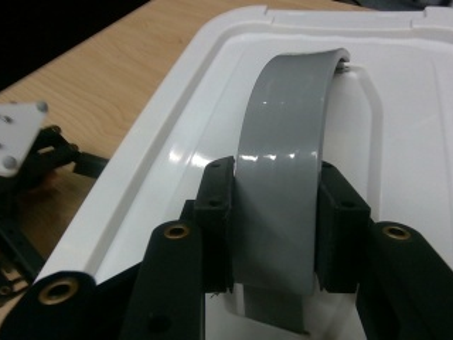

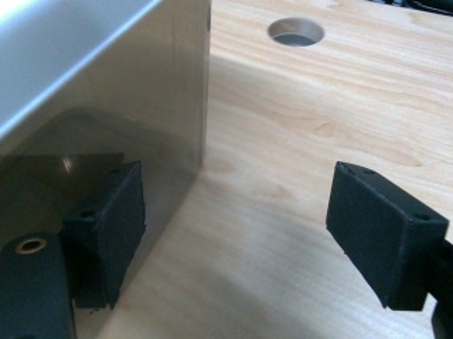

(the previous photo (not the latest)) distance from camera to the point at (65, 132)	14.1 in
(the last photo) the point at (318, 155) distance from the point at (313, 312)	3.6 in
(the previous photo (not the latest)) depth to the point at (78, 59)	17.9 in
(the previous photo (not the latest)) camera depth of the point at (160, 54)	17.1 in
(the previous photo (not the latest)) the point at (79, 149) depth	13.3 in
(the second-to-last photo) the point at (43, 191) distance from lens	12.3 in
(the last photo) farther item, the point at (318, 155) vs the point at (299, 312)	the point at (318, 155)
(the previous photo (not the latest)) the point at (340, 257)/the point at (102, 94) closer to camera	the point at (340, 257)
